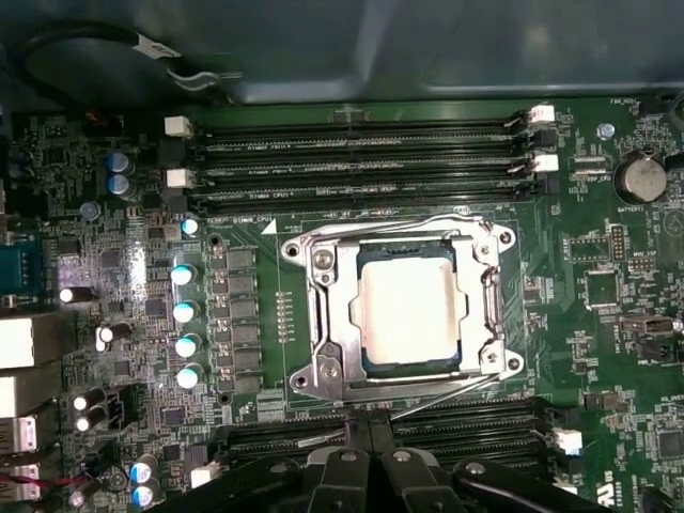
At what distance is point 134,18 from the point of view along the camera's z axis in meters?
0.122

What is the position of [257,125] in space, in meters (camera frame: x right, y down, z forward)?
(-0.035, -0.057, 0.178)

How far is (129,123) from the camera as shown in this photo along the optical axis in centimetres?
17.6

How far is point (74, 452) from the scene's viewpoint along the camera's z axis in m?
0.170

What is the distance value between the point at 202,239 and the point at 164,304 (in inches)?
1.21

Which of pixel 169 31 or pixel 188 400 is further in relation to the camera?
pixel 188 400

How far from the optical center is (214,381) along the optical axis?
0.176 m

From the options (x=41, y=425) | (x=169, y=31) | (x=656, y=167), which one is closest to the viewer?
(x=169, y=31)

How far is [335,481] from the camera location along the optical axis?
0.310 ft

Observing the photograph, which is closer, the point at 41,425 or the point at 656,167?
the point at 41,425

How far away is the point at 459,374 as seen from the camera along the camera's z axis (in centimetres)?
18.0

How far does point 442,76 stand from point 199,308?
0.449ft

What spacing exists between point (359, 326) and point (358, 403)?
0.110 ft

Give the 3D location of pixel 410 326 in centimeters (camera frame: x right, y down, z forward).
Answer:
(2.9, 2.7, 17.6)

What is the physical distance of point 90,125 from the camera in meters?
0.174

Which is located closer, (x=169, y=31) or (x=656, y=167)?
(x=169, y=31)

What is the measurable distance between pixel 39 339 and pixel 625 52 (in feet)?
0.783

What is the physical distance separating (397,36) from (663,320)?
16.2 centimetres

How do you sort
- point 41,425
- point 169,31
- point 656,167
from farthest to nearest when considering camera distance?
point 656,167 > point 41,425 > point 169,31

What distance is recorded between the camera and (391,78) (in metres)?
0.169

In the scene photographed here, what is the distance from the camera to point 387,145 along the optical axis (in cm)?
18.3

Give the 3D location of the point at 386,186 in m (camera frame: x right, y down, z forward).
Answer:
(0.020, -0.032, 0.183)

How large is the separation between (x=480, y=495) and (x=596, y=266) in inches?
5.42
